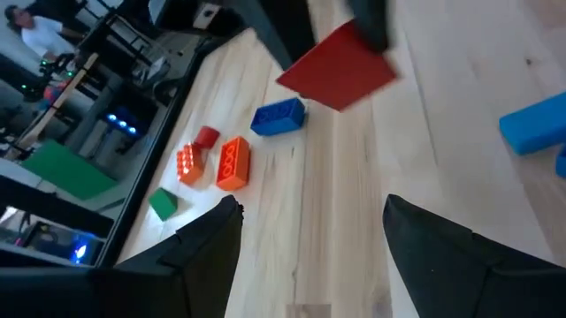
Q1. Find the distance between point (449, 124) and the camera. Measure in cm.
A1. Maybe 22.5 centimetres.

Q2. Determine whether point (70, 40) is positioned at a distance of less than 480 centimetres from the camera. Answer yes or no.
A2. Yes.

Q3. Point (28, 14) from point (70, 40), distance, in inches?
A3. ~16.9 inches

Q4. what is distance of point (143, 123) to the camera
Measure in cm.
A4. Around 359.8 centimetres.

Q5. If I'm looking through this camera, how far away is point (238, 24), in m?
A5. Roughly 0.197 metres from the viewpoint.

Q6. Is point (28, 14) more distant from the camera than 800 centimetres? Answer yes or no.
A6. No.

